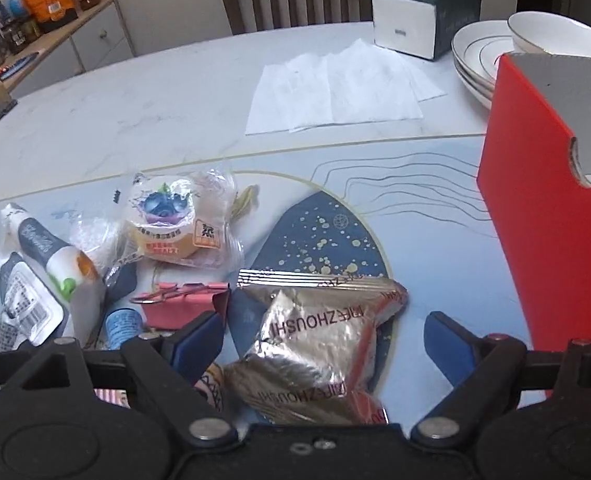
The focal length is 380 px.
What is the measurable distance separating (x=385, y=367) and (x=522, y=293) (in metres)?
0.09

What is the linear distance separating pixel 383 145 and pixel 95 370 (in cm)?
28.6

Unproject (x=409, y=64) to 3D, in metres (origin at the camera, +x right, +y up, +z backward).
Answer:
(0.126, 0.197, -0.391)

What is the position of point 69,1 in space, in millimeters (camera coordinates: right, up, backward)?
(-671, 673, -822)

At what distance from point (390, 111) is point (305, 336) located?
0.25 m

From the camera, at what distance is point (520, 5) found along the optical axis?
7.051ft

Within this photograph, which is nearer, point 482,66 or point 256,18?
point 482,66

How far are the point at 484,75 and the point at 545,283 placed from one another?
0.21 m

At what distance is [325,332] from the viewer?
0.588 feet

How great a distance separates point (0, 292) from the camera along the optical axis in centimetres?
24.2

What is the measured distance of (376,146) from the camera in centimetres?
31.4

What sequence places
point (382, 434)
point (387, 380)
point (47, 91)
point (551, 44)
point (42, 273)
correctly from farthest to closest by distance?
1. point (47, 91)
2. point (551, 44)
3. point (42, 273)
4. point (387, 380)
5. point (382, 434)

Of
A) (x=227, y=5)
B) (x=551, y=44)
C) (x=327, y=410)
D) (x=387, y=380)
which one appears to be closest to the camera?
(x=327, y=410)

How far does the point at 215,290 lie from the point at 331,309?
8.3 cm

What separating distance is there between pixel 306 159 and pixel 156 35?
1.10 m

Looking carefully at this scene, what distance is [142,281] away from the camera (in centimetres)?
26.4

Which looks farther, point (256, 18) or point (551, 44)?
point (256, 18)

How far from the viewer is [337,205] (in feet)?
0.91

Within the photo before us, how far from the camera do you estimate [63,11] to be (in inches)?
32.42

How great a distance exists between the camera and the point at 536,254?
18.2 centimetres

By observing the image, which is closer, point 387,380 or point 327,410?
point 327,410

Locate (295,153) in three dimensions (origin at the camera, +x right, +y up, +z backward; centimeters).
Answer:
(-0.1, 7.3, -32.3)

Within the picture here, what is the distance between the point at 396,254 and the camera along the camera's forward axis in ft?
0.80
